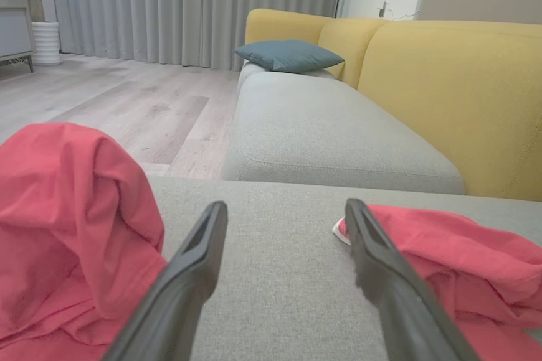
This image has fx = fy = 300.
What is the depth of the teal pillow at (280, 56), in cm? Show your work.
Actual span ≈ 56.9 cm
Edges: (240, 56), (339, 56)
Apparent span = 339 − 240 = 99 px
Distance = focal length × actual span / apparent span = 300 × 56.9 / 99 = 172.4 cm
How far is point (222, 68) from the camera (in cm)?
349.4
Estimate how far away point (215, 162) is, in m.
1.342
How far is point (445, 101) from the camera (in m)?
0.869
